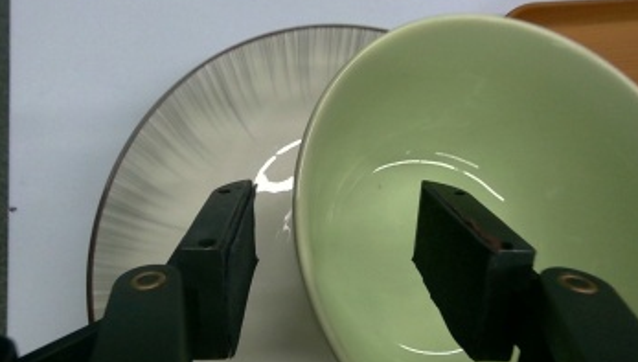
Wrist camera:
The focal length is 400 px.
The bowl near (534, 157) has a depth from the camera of 15.3 cm.
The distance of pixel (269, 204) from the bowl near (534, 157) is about 10.2 cm.
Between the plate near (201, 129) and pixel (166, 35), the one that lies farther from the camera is pixel (166, 35).
